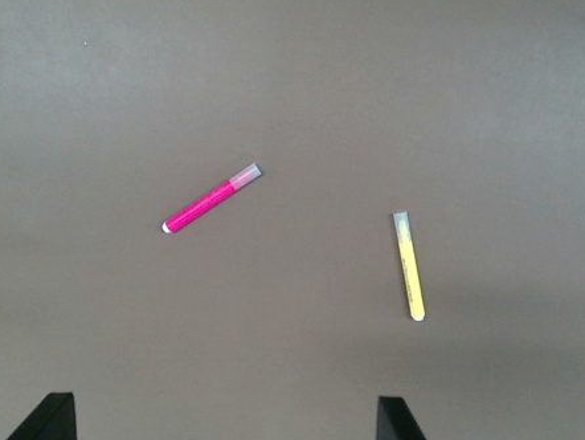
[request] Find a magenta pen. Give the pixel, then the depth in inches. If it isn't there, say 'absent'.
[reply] (212, 199), 23.4 inches
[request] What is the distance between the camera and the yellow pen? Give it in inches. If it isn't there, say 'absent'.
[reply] 24.2 inches
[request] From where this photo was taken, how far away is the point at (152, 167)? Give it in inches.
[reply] 23.5 inches
